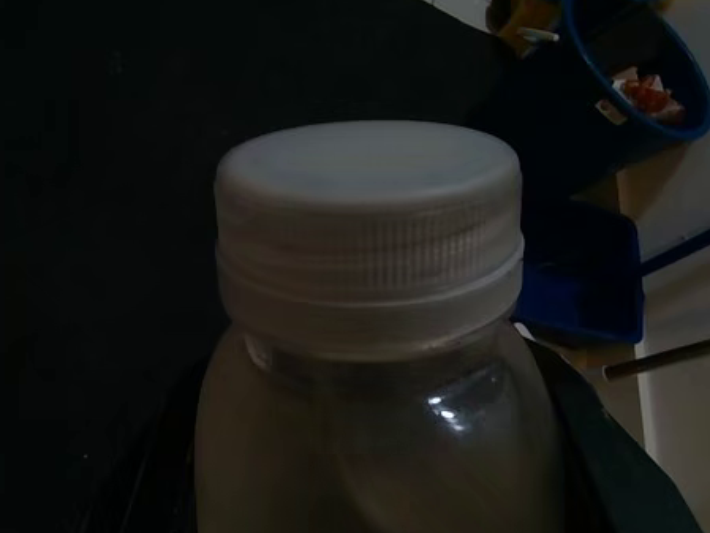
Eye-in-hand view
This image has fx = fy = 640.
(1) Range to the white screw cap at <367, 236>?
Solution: approx. 6 cm
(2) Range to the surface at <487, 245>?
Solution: approx. 7 cm
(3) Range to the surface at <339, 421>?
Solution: approx. 6 cm
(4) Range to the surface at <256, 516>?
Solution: approx. 7 cm
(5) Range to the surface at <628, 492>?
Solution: approx. 7 cm
